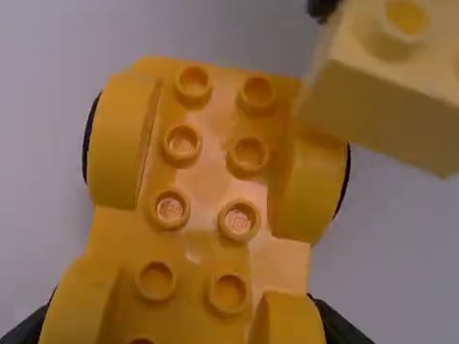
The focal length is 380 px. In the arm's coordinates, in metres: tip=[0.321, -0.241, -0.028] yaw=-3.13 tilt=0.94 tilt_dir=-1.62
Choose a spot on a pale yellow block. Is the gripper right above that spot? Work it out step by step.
Pale yellow block: pixel (404, 75)
Spot straight below the gripper: (180, 323)
Gap right in the picture ≈ 0.031 m
Gap up in the picture ≈ 0.030 m
Picture right, in the arm's axes = (cos(yaw), sin(yaw)) = (cos(-3.13), sin(-3.13)) = (-1.000, -0.012)
Picture up, in the arm's axes = (-sin(yaw), cos(yaw)) = (0.012, -1.000)
Move = gap right × picture right + gap up × picture up = 0.031 × (-1.000, -0.012) + 0.030 × (0.012, -1.000) = (-0.031, -0.030) m
New position = tip + move = (0.321, -0.241) + (-0.031, -0.030) = (0.290, -0.271) m
Length of the move = √((-0.031)² + (-0.030)²) = 0.043 m
Lined up (within 0.02 m)? 0.043 ≥ 0.02, so no
